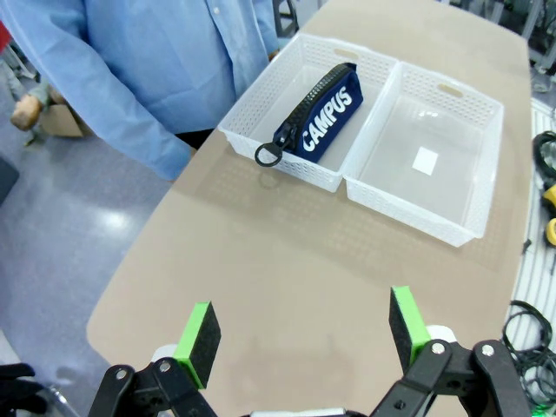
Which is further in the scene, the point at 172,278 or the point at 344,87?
the point at 344,87

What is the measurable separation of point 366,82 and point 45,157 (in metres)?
2.453

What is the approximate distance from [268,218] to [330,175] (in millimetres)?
120

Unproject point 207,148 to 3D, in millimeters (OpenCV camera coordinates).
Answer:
(-135, -122, 565)

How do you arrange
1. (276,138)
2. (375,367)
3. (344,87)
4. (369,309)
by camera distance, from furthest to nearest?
(344,87) > (276,138) > (369,309) > (375,367)

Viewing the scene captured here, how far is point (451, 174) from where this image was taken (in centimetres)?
48.6

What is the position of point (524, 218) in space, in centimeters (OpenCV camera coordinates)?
(42.8, 0.7, 43.6)

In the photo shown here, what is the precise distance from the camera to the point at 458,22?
0.679 metres

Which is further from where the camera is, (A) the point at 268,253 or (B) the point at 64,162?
(B) the point at 64,162

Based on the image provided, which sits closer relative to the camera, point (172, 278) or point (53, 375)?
point (172, 278)

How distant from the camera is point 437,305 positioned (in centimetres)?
40.4

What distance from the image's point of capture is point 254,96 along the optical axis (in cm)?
53.3

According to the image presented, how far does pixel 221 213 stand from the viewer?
1.658 ft

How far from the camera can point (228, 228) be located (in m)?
0.493

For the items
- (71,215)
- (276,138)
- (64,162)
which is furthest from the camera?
(64,162)

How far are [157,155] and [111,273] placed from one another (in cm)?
122.8

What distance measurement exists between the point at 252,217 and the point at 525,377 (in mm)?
609

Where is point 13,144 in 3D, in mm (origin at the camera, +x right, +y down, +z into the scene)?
(-2504, -654, 2147)

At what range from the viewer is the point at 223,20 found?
0.500 m

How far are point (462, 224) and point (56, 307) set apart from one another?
1941 mm

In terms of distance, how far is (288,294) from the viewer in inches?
17.30

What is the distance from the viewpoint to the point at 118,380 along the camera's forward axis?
3.23 inches

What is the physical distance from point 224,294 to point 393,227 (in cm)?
27.4
